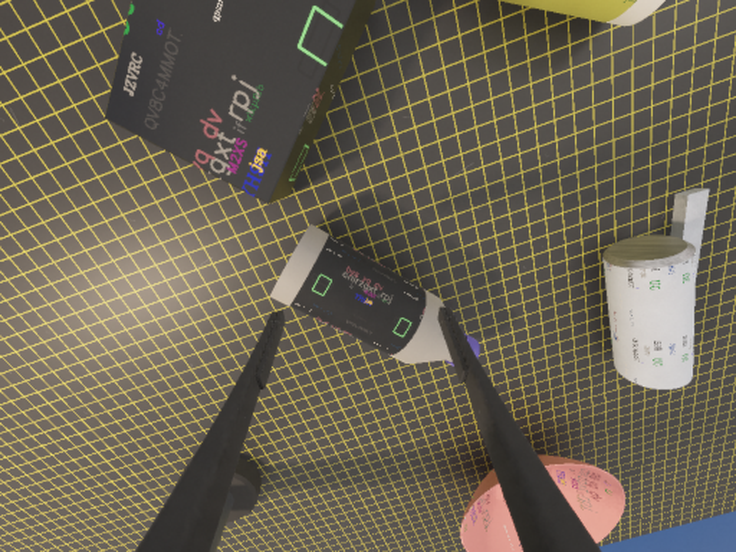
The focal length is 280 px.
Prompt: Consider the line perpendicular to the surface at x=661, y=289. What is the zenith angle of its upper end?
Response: 26 degrees

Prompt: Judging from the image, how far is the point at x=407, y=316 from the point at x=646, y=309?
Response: 8 inches

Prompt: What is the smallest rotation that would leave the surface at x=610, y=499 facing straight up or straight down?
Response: 51 degrees

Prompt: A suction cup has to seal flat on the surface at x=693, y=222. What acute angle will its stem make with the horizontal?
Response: 90 degrees

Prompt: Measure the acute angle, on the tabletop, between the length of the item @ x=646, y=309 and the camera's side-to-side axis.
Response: 68 degrees

